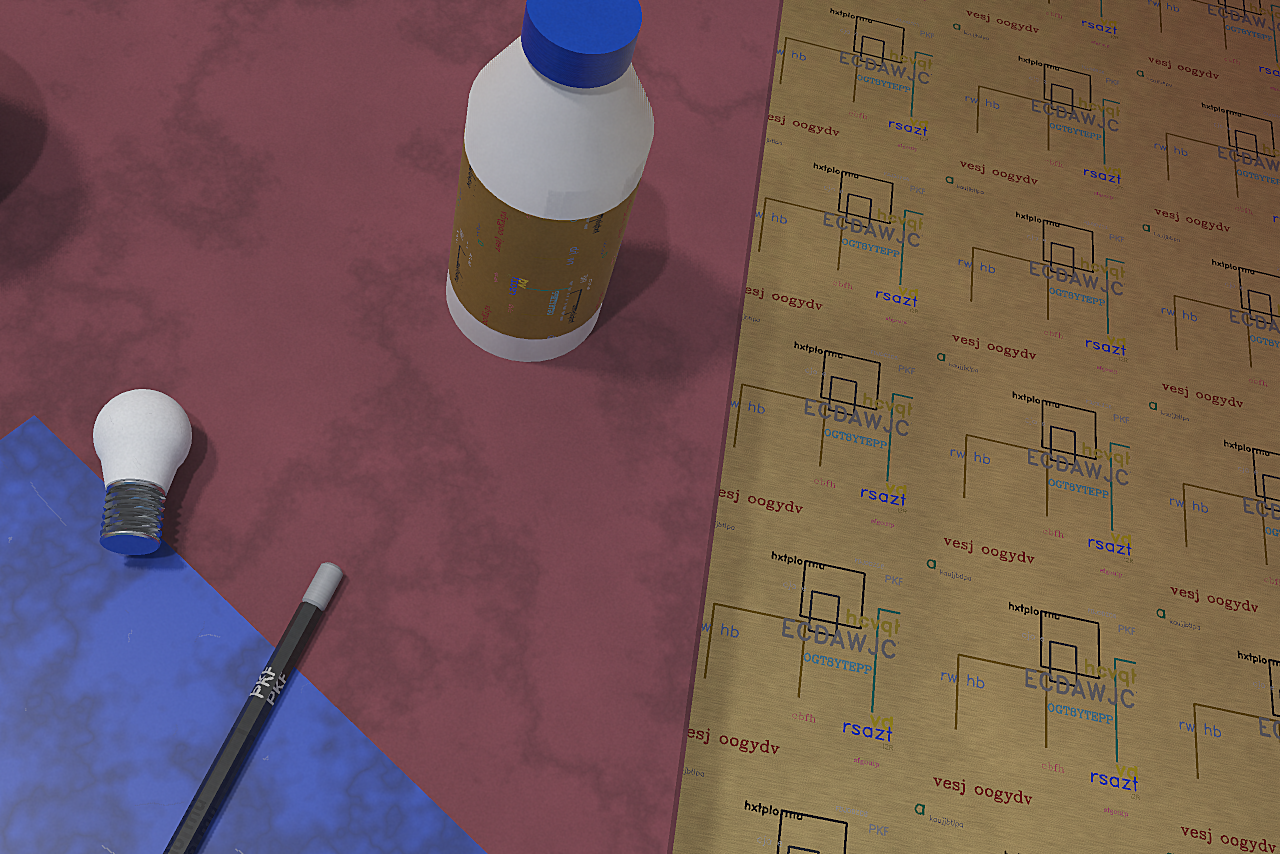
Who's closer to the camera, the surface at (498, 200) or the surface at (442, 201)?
The surface at (498, 200).
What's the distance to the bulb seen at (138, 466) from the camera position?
39.8 cm.
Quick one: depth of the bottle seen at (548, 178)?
37.8 cm.
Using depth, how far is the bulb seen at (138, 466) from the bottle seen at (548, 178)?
14.4 cm.
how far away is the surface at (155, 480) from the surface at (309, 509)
4.7 cm.
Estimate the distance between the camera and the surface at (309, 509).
42.6 cm.
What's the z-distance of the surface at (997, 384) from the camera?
142.1 cm.
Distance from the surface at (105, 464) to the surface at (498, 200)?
13.7 cm.
